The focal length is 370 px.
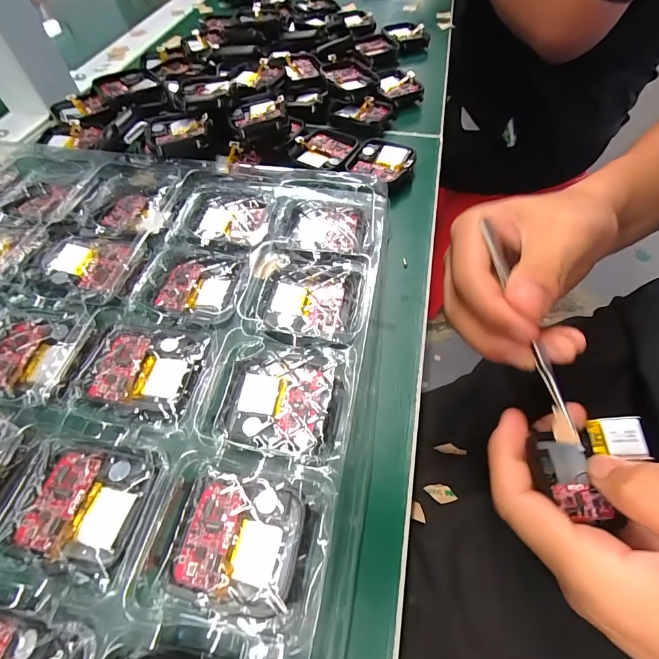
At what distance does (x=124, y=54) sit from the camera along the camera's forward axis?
0.359 m

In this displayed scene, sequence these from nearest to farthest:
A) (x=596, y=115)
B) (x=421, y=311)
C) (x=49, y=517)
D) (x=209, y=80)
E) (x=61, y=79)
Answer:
(x=49, y=517) < (x=421, y=311) < (x=209, y=80) < (x=61, y=79) < (x=596, y=115)

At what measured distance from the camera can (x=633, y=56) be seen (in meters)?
0.499

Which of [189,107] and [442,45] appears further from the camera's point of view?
[442,45]

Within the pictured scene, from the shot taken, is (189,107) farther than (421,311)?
Yes

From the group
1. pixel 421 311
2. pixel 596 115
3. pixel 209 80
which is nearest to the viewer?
pixel 421 311

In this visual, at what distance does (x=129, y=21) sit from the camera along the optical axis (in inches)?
68.21

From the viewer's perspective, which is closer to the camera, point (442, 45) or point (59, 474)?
point (59, 474)

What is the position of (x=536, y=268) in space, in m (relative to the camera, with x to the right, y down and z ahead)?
(0.101, -0.030, 0.179)

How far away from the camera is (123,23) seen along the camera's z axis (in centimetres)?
176.0

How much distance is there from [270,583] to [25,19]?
0.385 meters

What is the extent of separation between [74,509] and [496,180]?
0.768 m

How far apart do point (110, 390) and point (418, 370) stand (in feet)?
0.423

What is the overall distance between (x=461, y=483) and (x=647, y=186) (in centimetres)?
22.9

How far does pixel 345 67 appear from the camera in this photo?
0.290m

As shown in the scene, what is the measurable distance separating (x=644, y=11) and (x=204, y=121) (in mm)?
574

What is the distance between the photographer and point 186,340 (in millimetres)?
160

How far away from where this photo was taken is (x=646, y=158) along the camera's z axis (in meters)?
0.249

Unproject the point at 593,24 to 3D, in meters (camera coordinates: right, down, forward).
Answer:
(0.270, -0.313, 0.376)

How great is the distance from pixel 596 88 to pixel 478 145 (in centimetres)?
17.0

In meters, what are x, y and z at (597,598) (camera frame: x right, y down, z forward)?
(0.095, 0.096, 0.131)

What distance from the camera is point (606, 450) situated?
0.567 ft

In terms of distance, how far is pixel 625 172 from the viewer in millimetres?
236
